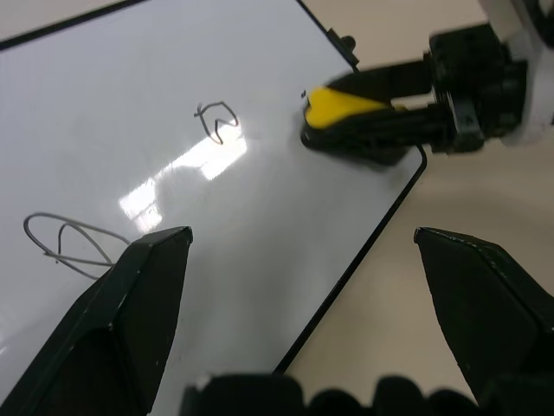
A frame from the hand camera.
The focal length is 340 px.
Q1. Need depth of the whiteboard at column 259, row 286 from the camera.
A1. The range from the camera to the whiteboard at column 259, row 286 is 0.171 meters.

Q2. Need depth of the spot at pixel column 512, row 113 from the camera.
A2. The range from the camera to the spot at pixel column 512, row 113 is 0.160 meters.

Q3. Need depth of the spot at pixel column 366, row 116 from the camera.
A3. The range from the camera to the spot at pixel column 366, row 116 is 0.184 meters.

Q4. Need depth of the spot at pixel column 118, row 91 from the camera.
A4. The range from the camera to the spot at pixel column 118, row 91 is 0.166 meters.

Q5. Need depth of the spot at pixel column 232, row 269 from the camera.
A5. The range from the camera to the spot at pixel column 232, row 269 is 0.166 meters.

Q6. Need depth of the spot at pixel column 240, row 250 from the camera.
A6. The range from the camera to the spot at pixel column 240, row 250 is 0.171 meters.

